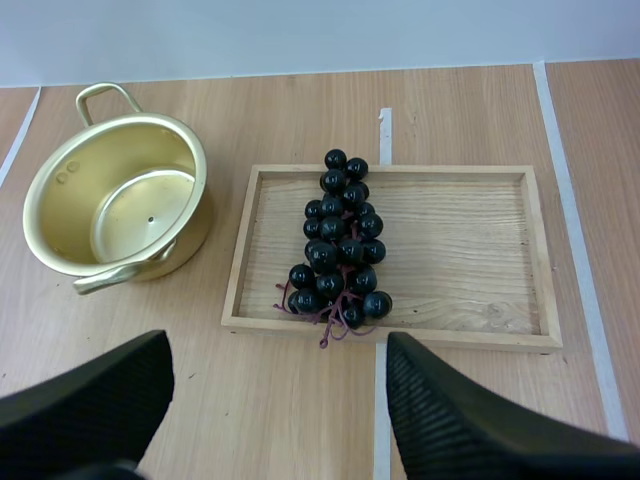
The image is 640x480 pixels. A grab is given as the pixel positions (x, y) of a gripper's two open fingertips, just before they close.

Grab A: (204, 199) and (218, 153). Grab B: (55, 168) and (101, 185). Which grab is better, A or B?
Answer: B

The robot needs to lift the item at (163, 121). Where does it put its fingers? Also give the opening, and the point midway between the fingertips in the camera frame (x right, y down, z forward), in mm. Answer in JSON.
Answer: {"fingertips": [[186, 186], [236, 164]], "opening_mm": 51, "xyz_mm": [-103, -63, 360]}

